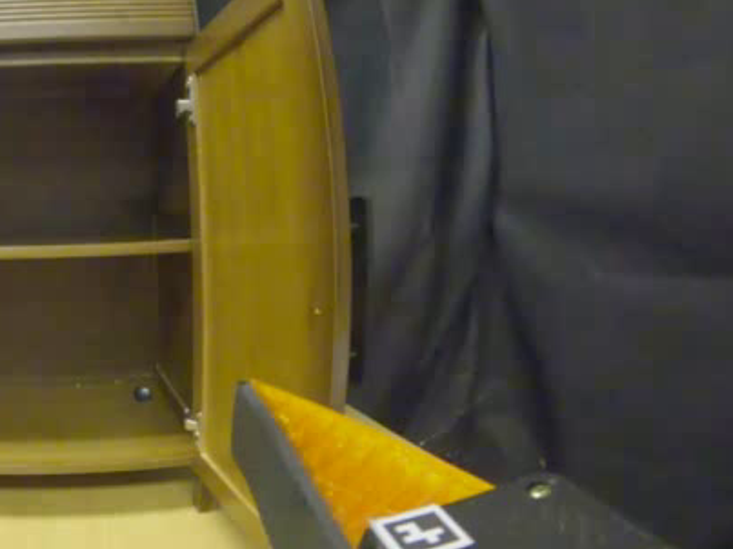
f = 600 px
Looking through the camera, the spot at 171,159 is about 72.5 cm away.
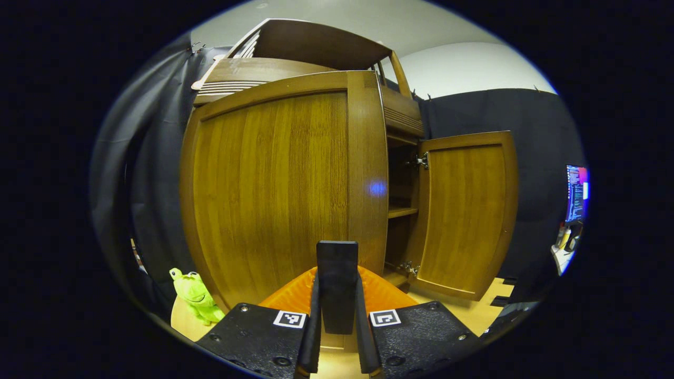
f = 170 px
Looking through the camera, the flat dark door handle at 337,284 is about 10.3 cm away.
